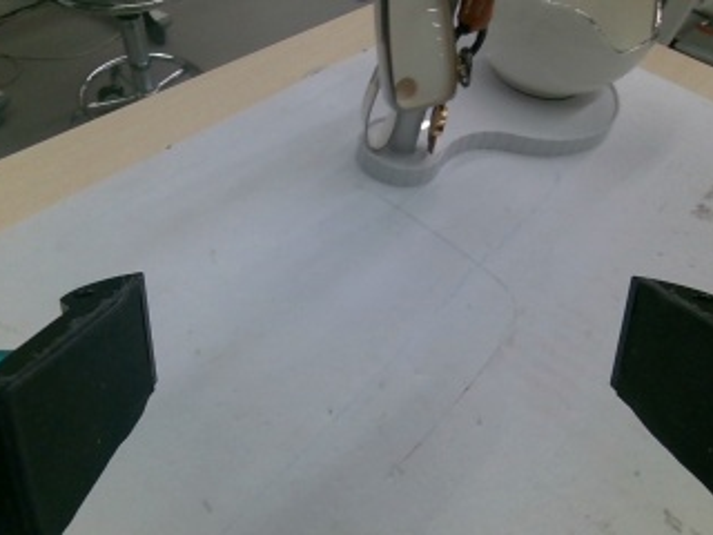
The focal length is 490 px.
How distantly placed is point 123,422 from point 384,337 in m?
0.18

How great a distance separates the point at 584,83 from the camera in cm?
35.3

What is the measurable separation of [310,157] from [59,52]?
1544 millimetres

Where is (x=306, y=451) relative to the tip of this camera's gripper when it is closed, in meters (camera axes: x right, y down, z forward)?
(-0.027, 0.074, 0.099)

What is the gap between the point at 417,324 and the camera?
0.855 feet

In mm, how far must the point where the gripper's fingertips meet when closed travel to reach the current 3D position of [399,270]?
169

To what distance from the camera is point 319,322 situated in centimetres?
25.4

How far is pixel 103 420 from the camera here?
0.237ft

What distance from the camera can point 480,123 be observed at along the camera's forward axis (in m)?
0.36

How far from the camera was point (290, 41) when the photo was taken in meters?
0.46

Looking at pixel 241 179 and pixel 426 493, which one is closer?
pixel 426 493

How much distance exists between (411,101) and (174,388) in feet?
0.62

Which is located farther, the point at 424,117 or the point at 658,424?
the point at 424,117

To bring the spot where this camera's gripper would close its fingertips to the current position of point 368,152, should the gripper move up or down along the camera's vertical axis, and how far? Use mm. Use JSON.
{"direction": "up", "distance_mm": 83}

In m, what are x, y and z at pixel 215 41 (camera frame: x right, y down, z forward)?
(-0.479, -0.764, 1.608)

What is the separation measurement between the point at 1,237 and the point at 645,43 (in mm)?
427

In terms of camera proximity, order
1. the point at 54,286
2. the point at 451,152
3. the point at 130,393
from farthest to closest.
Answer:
the point at 451,152
the point at 54,286
the point at 130,393

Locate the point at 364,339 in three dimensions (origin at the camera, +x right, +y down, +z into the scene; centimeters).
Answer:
(0.4, 3.7, 25.1)

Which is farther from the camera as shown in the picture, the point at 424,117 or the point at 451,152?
the point at 451,152

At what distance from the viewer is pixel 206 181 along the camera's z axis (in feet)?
1.00

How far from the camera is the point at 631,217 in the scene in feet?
1.10

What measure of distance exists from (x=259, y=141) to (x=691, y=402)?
303mm

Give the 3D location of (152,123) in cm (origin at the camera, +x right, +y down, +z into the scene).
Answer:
(-15.7, -11.0, 36.3)

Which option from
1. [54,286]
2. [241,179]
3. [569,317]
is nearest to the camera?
[54,286]

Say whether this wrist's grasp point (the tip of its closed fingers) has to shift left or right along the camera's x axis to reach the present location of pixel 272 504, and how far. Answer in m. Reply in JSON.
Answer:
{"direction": "left", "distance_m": 0.039}

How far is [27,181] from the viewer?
1.019 feet
